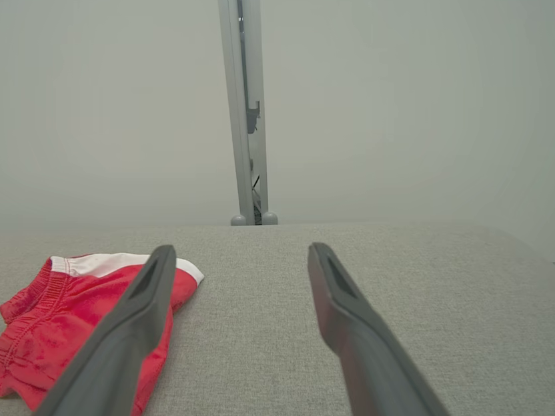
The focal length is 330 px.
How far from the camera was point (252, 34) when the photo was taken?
0.65 meters

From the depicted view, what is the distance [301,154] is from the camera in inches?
29.78

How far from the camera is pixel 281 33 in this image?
650 millimetres

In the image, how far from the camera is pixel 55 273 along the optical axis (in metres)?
0.30

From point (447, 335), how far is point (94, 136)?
748 millimetres

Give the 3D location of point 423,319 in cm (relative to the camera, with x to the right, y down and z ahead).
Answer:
(13.5, 10.5, 31.7)

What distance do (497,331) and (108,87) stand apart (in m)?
0.75

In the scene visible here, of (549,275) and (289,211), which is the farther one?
(289,211)

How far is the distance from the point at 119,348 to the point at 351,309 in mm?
54

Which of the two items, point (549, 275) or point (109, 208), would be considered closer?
point (549, 275)

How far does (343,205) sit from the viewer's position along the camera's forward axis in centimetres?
81.3

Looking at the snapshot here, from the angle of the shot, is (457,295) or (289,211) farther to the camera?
(289,211)

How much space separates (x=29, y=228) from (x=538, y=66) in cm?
120.3

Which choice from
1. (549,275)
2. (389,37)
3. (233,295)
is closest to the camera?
(233,295)

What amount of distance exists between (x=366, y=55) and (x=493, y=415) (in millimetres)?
617

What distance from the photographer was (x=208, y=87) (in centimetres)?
68.2

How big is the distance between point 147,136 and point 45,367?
583mm

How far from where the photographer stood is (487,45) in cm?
66.4

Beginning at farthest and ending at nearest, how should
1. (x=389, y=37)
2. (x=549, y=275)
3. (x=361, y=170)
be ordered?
1. (x=361, y=170)
2. (x=389, y=37)
3. (x=549, y=275)

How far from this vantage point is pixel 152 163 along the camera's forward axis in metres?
0.74

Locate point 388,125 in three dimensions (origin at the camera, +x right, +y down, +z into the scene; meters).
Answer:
(0.229, -0.173, 0.729)

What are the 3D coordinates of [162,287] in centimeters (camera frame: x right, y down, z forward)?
(-3.1, 2.1, 8.5)

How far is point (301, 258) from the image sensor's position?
41.3 centimetres
